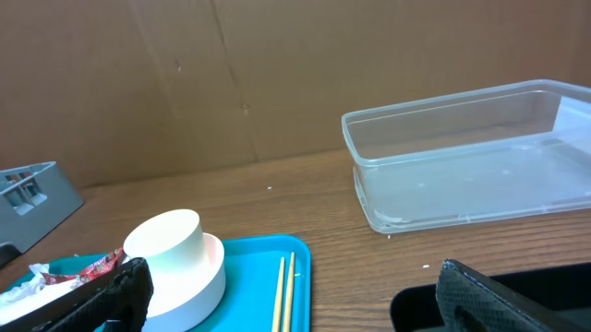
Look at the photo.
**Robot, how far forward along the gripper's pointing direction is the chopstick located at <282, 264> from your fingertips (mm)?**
~202 mm

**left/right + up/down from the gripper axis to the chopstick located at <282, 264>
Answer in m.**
0.014 m left; 0.184 m down

